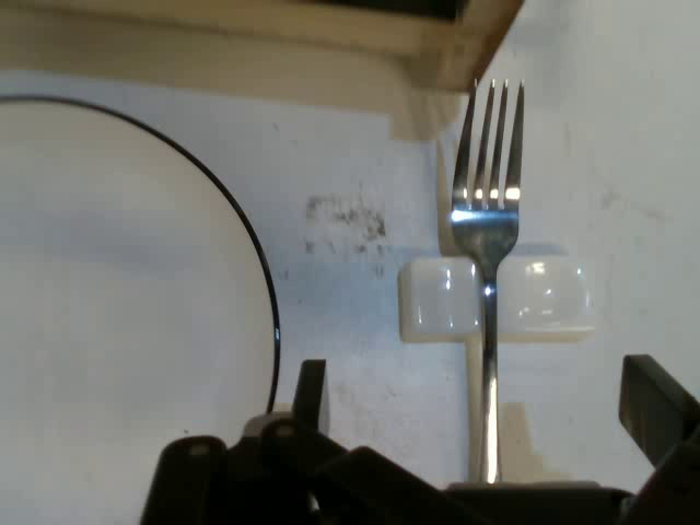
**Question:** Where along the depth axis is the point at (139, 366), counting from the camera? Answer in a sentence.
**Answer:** The depth of the point at (139, 366) is 0.254 metres.

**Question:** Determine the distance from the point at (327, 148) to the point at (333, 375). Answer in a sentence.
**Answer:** The distance separating the point at (327, 148) and the point at (333, 375) is roughly 0.096 metres.

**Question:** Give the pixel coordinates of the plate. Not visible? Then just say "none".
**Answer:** (109, 272)

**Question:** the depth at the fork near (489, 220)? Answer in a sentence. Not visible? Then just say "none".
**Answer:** As far as I can tell, the fork near (489, 220) is 0.263 metres from the camera.

